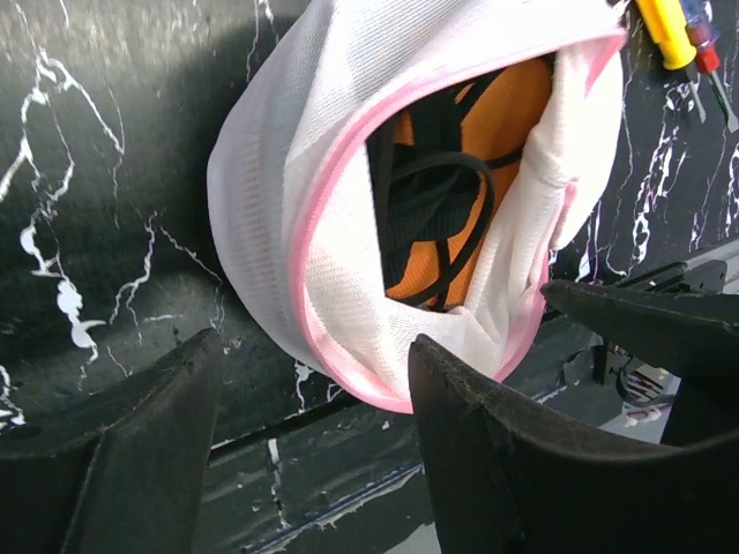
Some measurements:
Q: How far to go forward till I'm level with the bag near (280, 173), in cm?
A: Approximately 3 centimeters.
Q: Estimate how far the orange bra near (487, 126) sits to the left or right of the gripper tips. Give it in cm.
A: Right: 7 centimeters.
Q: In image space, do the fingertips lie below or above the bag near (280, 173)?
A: Below.
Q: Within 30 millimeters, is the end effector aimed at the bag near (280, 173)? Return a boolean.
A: False
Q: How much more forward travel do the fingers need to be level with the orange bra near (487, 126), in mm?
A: Approximately 91 millimeters.
